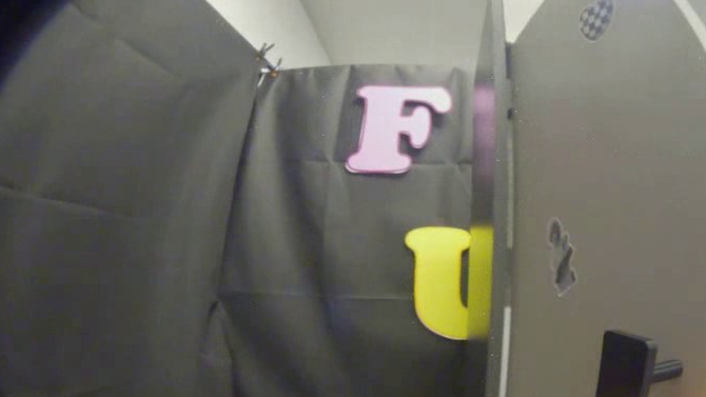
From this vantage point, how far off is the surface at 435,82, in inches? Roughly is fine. Roughly 34 in from the viewpoint.
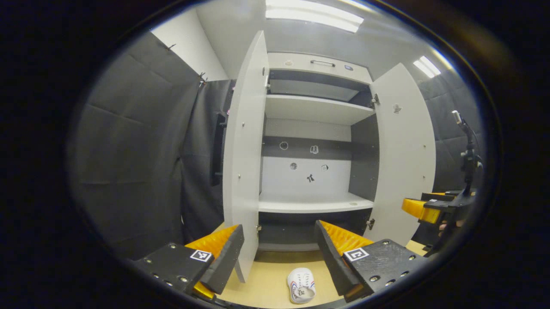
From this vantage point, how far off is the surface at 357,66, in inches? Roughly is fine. Roughly 18 in from the viewpoint.
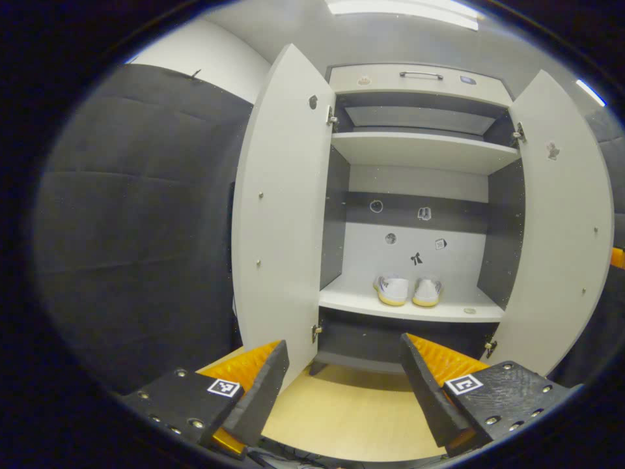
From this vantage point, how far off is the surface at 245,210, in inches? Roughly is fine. Roughly 10 in from the viewpoint.
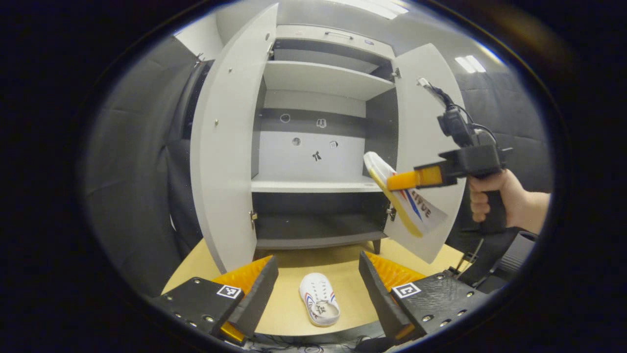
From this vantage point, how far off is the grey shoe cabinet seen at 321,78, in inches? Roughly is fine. Roughly 19 in from the viewpoint.
